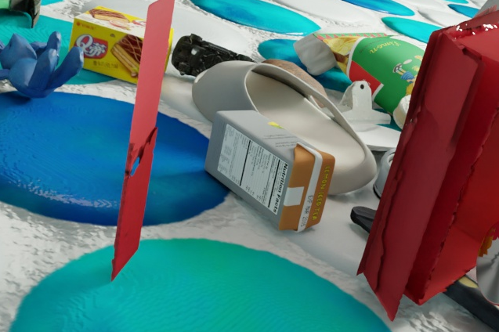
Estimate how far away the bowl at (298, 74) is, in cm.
92.6
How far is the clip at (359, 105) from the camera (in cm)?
90.3
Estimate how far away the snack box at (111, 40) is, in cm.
89.1
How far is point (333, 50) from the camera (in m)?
1.125
